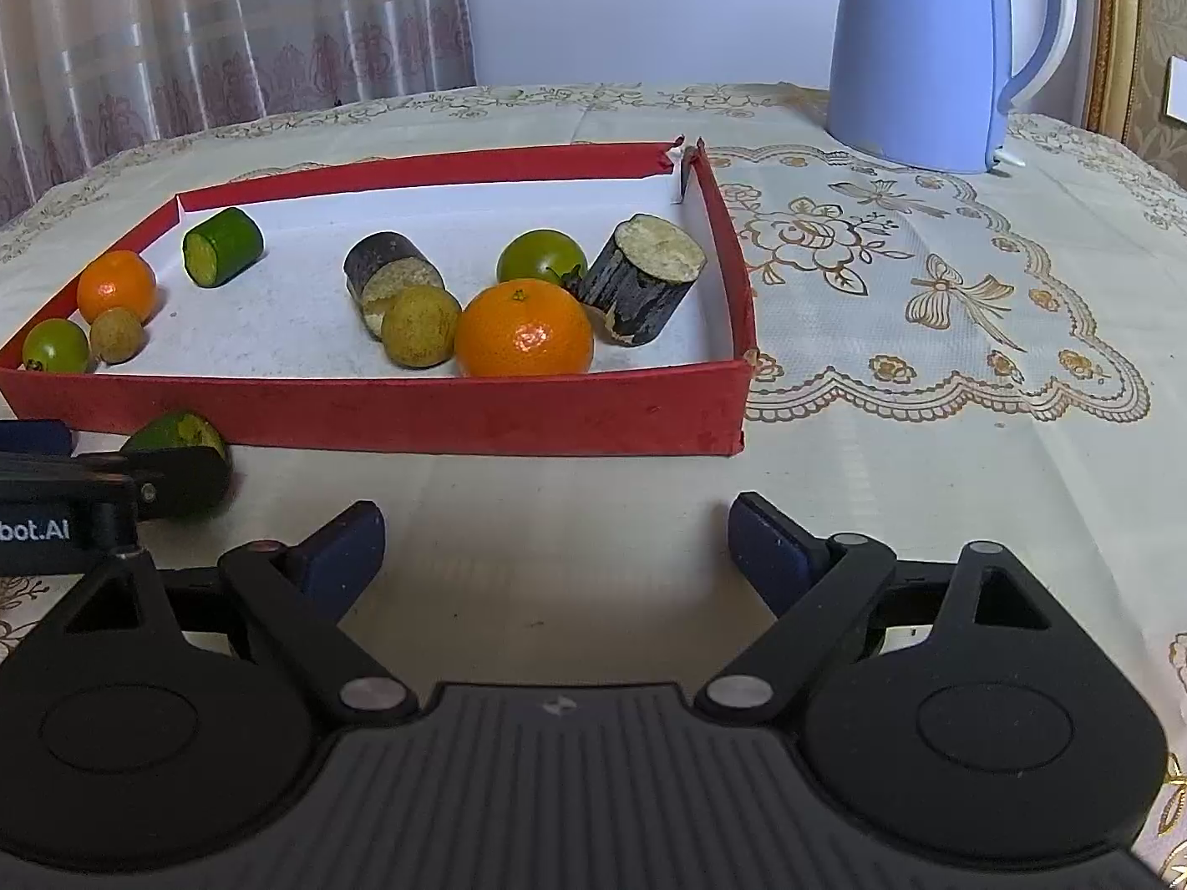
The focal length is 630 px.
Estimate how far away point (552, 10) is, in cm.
111.6
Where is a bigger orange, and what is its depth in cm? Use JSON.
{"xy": [523, 326], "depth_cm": 18.8}
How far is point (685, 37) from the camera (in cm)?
101.7
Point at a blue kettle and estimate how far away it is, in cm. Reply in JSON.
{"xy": [927, 85], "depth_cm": 35.8}
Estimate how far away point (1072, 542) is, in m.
0.131
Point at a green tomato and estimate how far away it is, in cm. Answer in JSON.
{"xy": [54, 345], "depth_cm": 21.2}
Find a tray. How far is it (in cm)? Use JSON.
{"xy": [272, 352], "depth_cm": 23.8}
